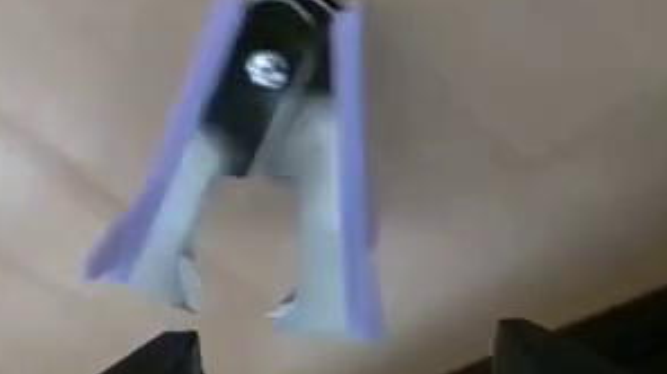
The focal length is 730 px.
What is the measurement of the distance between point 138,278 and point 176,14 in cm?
4.1

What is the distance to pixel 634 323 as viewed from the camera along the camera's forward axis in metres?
0.123

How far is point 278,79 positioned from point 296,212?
3.6 centimetres

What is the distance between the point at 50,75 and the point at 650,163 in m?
0.092

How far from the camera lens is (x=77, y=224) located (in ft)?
0.466

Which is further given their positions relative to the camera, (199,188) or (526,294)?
(526,294)

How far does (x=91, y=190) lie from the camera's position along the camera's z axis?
134 mm

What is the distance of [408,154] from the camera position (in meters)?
0.114

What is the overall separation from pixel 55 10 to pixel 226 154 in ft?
0.112

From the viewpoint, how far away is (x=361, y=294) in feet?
0.343

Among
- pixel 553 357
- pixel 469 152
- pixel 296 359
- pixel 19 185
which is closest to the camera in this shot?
pixel 553 357

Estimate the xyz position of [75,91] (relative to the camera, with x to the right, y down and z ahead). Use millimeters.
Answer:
(-43, -16, 118)

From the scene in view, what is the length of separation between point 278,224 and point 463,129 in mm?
39

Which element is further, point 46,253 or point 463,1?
point 46,253

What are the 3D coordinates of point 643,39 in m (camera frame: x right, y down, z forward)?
(0.038, -0.018, 0.095)

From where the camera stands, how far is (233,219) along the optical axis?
132 millimetres

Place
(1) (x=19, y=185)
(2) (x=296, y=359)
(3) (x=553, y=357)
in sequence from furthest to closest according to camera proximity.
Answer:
(2) (x=296, y=359), (1) (x=19, y=185), (3) (x=553, y=357)

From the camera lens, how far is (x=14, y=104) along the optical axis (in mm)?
123

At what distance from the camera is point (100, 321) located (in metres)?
0.165

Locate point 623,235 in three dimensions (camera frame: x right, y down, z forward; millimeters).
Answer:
(45, 8, 117)

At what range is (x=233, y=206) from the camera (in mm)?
130

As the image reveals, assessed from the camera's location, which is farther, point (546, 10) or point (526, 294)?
point (526, 294)
